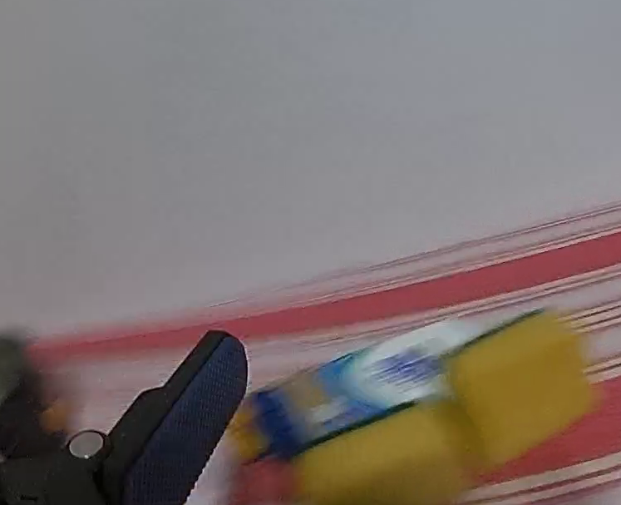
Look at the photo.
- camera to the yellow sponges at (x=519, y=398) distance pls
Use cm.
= 22.9
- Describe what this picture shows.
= A blurry yellow item with a blue and white label is on or above a red and pale striped surface, with a dark gripper finger at the lower left and a plain grey area above.
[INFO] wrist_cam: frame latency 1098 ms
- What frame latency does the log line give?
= The log gives a frame latency of 1098 ms.
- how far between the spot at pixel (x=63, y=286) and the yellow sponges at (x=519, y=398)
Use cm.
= 56.7
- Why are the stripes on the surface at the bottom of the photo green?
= The stripes aren't green; the broad ones are red.
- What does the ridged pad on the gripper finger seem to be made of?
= It looks like dark rubber or a similar soft plastic.
